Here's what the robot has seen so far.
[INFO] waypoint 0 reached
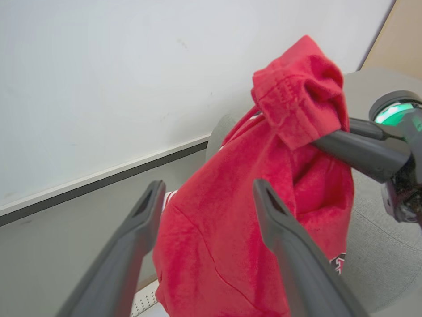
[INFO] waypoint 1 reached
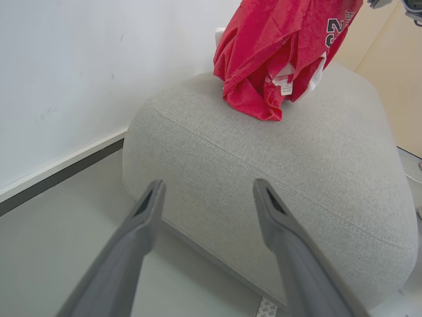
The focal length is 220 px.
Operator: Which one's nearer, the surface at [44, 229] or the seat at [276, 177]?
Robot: the seat at [276, 177]
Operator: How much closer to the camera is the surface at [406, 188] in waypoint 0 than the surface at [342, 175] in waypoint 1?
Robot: 8.7 inches
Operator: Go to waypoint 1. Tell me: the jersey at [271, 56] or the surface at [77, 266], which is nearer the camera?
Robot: the jersey at [271, 56]
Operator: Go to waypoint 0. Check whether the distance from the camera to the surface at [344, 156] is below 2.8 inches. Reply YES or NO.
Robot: NO
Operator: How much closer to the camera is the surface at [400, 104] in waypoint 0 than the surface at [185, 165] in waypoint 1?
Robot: 7.3 inches
